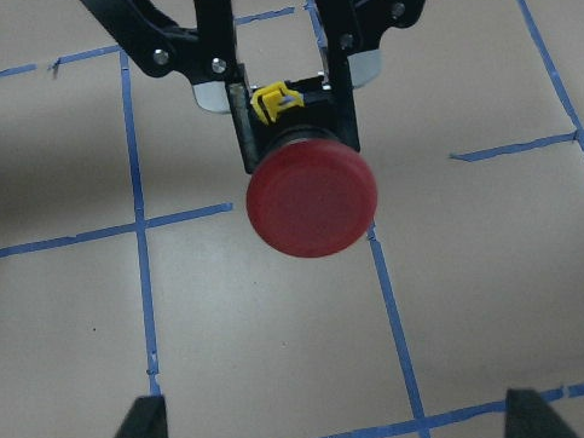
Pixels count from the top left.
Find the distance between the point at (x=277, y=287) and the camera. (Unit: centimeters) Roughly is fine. ~57 centimetres
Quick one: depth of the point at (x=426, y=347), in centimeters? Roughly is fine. ~53 centimetres
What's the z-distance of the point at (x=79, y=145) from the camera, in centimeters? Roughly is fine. ~65 centimetres
